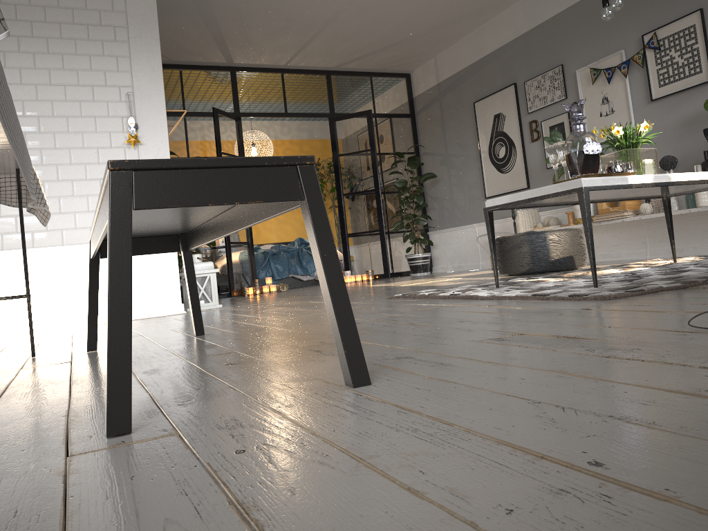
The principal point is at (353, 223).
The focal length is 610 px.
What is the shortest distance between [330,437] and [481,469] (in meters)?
0.25

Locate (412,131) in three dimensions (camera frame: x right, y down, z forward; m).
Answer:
(0.87, -1.37, 9.09)

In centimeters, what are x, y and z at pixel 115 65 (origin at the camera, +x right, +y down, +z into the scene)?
(-184, -122, 473)

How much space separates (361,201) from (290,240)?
290 cm

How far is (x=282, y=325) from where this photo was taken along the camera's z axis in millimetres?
2666

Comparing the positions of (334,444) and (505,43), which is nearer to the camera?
(334,444)

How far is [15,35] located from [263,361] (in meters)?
4.01

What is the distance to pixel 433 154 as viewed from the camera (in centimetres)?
875

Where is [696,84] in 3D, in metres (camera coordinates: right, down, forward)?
(2.83, -1.15, 5.05)

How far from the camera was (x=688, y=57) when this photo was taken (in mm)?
5100

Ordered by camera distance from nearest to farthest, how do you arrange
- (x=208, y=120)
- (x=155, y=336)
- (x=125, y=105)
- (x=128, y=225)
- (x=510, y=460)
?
(x=510, y=460)
(x=128, y=225)
(x=155, y=336)
(x=125, y=105)
(x=208, y=120)

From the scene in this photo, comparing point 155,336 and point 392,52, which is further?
point 392,52

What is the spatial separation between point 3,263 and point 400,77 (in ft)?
20.5

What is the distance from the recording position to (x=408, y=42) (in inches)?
310

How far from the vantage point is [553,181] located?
237 inches

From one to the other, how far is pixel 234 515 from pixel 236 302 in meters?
5.35

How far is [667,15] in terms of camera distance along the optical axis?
5.27 metres

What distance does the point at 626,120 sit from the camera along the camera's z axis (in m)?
5.71

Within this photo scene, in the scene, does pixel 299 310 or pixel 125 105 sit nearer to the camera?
pixel 299 310

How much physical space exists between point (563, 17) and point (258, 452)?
649 cm

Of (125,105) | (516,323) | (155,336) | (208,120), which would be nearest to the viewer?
(516,323)

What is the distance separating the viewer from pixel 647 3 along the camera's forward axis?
5443 millimetres

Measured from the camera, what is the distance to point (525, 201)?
3064 millimetres
